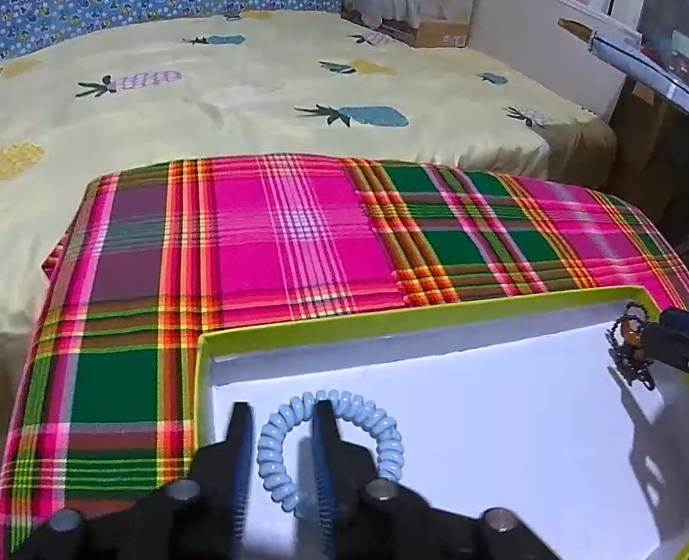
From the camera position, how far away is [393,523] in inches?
2.49

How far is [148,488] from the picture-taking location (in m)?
0.112

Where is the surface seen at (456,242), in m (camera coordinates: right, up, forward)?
(0.073, 0.024, 0.247)

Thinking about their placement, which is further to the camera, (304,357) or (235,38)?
(235,38)

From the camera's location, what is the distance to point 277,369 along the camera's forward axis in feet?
0.494

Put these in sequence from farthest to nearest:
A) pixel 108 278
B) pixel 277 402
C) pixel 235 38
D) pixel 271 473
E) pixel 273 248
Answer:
pixel 235 38
pixel 273 248
pixel 108 278
pixel 277 402
pixel 271 473

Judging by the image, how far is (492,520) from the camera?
6.3cm

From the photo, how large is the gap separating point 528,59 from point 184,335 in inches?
56.57

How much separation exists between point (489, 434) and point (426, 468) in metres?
0.036

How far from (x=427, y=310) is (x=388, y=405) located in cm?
4.2

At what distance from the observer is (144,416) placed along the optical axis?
0.131 meters

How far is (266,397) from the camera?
0.484 feet

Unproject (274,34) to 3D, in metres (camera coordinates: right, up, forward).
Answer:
(-0.165, 0.690, 0.933)

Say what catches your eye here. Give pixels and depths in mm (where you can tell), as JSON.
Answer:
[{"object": "light blue coil band", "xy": [375, 429]}, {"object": "yellow pineapple sheet", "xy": [157, 115], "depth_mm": 475}]

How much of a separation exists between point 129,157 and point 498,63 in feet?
4.242

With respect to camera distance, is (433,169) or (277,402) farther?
(433,169)

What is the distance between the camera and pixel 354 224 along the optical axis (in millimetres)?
238

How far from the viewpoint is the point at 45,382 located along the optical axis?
5.00 inches
